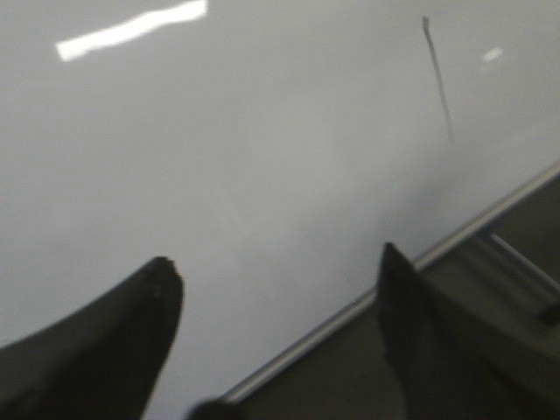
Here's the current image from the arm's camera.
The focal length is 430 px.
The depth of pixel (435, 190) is 45 cm.
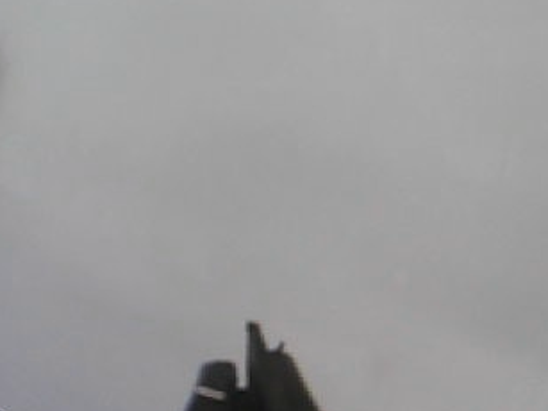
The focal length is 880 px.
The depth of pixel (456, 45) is 38 cm.
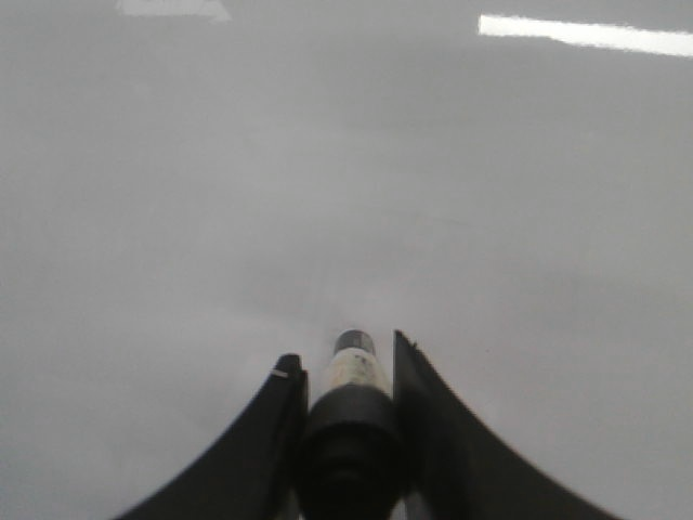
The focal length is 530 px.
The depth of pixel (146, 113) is 22 cm.
